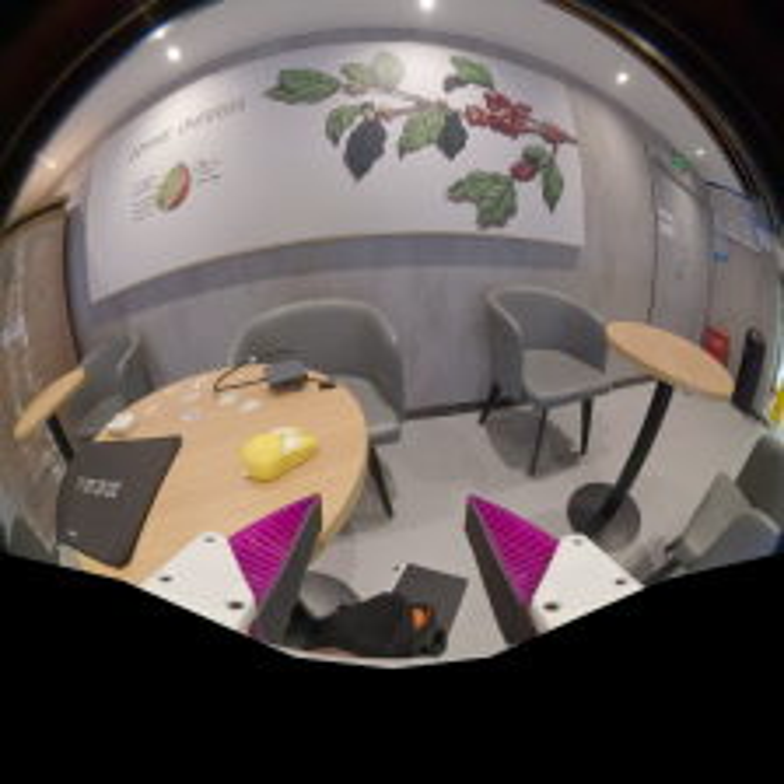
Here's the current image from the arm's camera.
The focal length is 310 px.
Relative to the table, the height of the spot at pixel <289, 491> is 0 millimeters.
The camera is 242 millimeters above the table.
